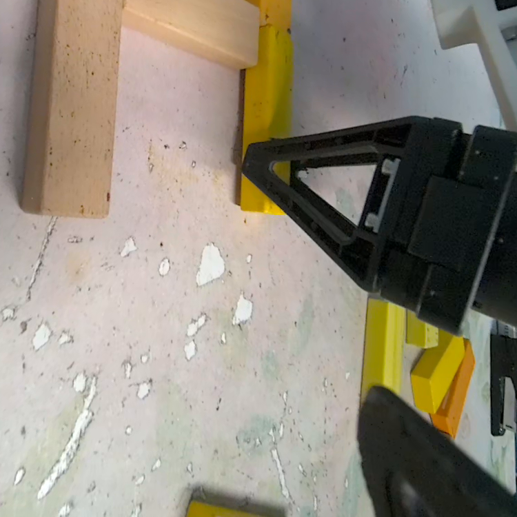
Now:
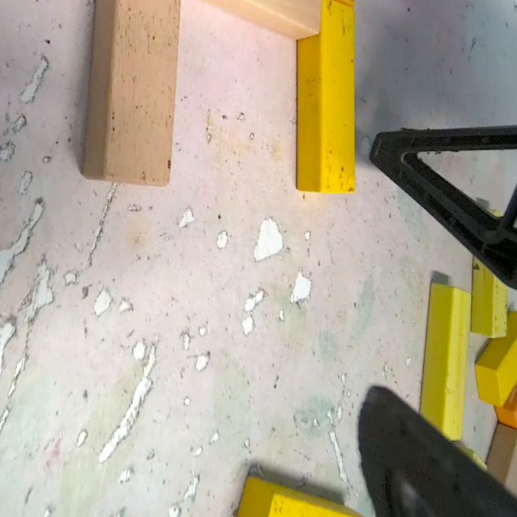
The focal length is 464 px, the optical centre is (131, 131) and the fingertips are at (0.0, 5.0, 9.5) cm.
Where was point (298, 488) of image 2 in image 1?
[240, 508]
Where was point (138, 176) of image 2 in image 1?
[76, 209]
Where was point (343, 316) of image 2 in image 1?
[284, 335]
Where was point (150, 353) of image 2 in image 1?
[91, 385]
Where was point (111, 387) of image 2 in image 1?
[50, 421]
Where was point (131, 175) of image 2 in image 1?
[69, 209]
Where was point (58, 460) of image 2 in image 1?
out of view
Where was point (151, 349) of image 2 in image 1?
[92, 380]
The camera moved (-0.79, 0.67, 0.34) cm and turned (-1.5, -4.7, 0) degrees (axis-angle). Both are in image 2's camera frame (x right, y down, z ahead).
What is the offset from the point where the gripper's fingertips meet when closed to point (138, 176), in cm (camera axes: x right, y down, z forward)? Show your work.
Match in image 1: (76, 209)
Lens distortion: small
Without the rotation = (76, 209) rotated by (1.5, 4.7, 0) degrees = (114, 196)
Shift in x = 114 - 138 = -24 px
Pixels from centre = 114 - 131 = -17 px
Depth = (focal length × move right - pixels from centre × move ahead) / shift = (464 × (-0.79) - (-17) × 0.34) / (-24) = (-366.56 - (-5.78)) / (-24) = -360.78 / (-24) = 15.0 cm
Right of the camera ≈ 0.2 cm
Down from the camera ≈ 1.3 cm
Offset = (right, down, depth) - fingertips = (0.2, 1.3, 15.0) - (0.0, 5.0, 9.5) = (0.2, -3.7, 5.5) cm
Would closing now pinch that exact spot? no
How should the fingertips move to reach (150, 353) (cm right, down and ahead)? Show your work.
Match in image 1: (91, 385)
Lens distortion: small
Without the rotation = (91, 385) rotated by (1.5, 4.7, 0) degrees = (129, 369)
Shift in x = 129 - 150 = -21 px
Pixels from centre = 129 - 131 = -2 px
Depth = (focal length × move right - pixels from centre × move ahead) / shift = (464 × (-0.79) - (-2) × 0.34) / (-21) = (-366.56 - (-0.68)) / (-21) = -365.88 / (-21) = 17.4 cm
Right of the camera ≈ 0.7 cm
Down from the camera ≈ 7.7 cm
Offset = (right, down, depth) - fingertips = (0.7, 7.7, 17.4) - (0.0, 5.0, 9.5) = (0.7, 2.7, 7.9) cm
Would closing now pinch that exact spot? no
